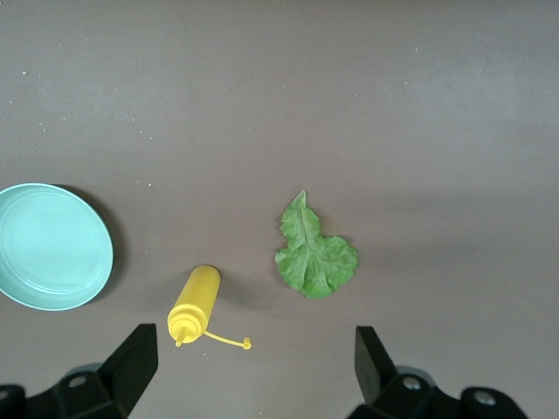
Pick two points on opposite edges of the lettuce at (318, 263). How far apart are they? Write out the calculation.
True size ~ 14.3 cm
Edges: (281, 221), (339, 287)
Size in pixels = sqrt((339 - 281)**2 + (287 - 221)**2) = 88 px
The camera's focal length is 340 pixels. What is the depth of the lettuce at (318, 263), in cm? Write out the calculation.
Distance from the camera = focal length * true size / size in pixels = 340 * 14.3 / 88 = 55.2 cm
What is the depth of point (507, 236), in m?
0.536
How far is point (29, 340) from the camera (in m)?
0.558
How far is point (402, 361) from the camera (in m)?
0.583
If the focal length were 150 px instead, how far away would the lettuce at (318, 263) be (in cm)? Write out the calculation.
Distance from the camera = focal length * true size / size in pixels = 150 * 14.3 / 88 = 24.4 cm
